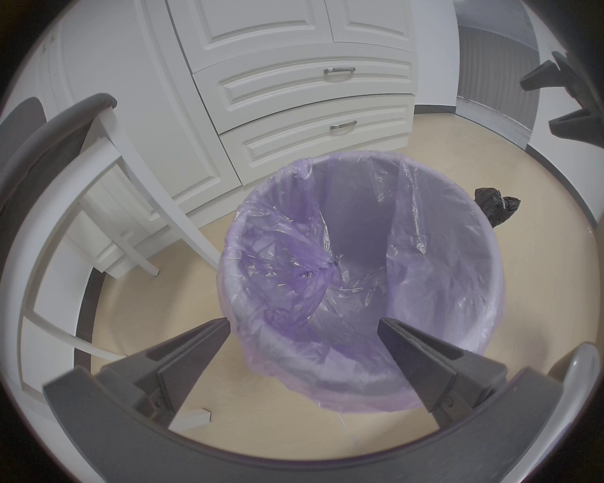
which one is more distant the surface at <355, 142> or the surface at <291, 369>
surface at <355, 142>
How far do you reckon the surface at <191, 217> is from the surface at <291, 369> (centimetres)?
61.1
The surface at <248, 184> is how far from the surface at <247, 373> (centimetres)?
53.5
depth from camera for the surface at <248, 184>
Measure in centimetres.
52.8
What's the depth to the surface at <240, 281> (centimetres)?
11.0
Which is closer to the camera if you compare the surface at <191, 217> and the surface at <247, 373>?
surface at <247, 373>
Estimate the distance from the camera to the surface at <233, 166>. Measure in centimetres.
46.1
